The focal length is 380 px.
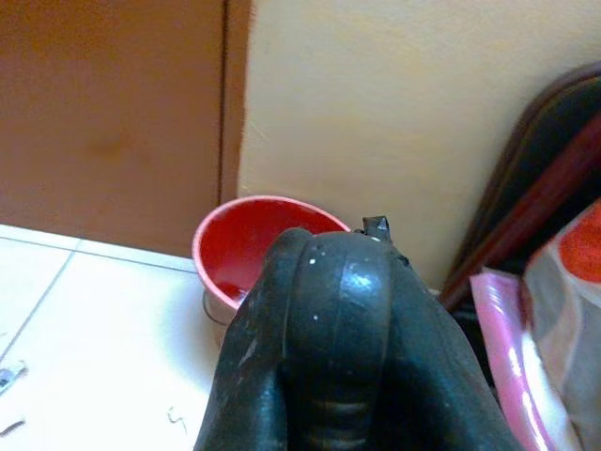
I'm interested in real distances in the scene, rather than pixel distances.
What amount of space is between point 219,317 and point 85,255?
0.46 metres

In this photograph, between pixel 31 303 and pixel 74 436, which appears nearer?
pixel 74 436

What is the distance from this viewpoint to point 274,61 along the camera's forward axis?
1.865ft

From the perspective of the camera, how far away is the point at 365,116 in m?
0.61

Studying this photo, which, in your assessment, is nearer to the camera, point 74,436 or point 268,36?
point 268,36

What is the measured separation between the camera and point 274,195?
0.75 m

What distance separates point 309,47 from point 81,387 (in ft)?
2.38

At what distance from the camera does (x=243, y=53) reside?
561 mm

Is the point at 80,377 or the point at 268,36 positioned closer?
the point at 268,36

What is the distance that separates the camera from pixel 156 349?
774mm

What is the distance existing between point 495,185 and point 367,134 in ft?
0.75

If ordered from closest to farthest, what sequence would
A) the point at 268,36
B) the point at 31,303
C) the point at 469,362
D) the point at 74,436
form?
the point at 469,362 → the point at 268,36 → the point at 74,436 → the point at 31,303

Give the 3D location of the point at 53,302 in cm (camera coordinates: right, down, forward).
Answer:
(-52.9, 17.8, 81.0)

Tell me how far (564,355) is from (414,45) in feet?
1.50

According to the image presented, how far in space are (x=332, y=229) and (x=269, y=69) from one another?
0.30 metres

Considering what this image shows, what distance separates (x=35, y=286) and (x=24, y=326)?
0.10 metres

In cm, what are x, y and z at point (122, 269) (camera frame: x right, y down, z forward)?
(-41.3, 11.7, 88.1)

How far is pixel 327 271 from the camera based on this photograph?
6.0 centimetres

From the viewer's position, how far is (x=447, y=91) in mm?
569

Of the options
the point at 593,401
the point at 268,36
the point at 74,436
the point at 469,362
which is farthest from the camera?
the point at 74,436

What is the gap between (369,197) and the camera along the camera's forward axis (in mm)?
729

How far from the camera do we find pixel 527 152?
1.846 ft

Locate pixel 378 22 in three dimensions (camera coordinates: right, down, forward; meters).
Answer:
(0.107, -0.267, 0.514)
